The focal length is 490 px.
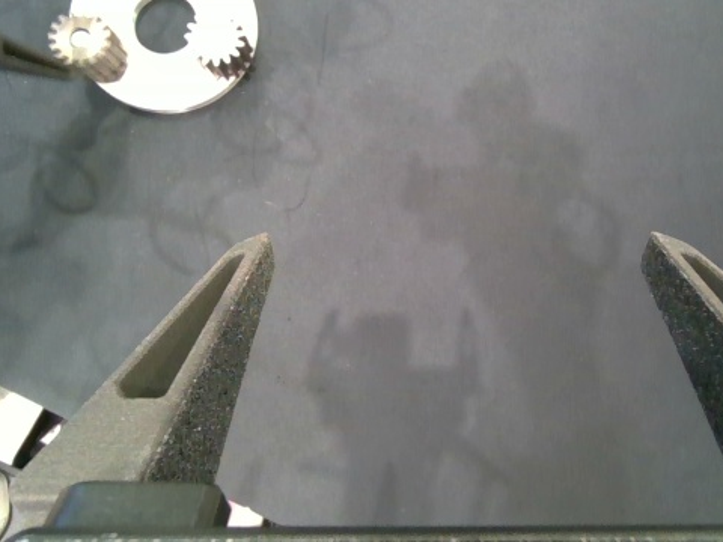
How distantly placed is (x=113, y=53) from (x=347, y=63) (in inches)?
6.82

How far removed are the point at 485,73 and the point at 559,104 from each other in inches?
2.61

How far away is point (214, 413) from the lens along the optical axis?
9.2 cm

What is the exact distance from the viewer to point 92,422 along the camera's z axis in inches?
3.04

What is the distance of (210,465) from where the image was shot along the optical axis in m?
0.089

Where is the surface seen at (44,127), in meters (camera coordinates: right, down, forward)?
(-0.243, -0.111, 0.403)

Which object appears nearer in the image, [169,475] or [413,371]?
[169,475]

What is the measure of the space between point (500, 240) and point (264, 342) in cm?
20.2

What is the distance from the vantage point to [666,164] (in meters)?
0.382

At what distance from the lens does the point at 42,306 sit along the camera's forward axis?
0.395m

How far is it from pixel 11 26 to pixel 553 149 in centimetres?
43.6

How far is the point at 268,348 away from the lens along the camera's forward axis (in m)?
0.386

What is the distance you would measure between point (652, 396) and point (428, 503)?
0.200 metres

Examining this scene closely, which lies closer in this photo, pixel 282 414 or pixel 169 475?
pixel 169 475

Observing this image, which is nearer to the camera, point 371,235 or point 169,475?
point 169,475

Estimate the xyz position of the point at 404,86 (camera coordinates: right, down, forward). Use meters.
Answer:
(0.036, -0.149, 0.394)

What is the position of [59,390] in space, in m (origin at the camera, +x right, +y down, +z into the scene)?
(-0.225, 0.090, 0.391)

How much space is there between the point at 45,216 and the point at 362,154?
24.6 centimetres

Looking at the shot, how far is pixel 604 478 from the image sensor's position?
0.371m

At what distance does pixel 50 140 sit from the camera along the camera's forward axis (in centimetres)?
40.2

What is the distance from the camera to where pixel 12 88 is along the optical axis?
15.96 inches
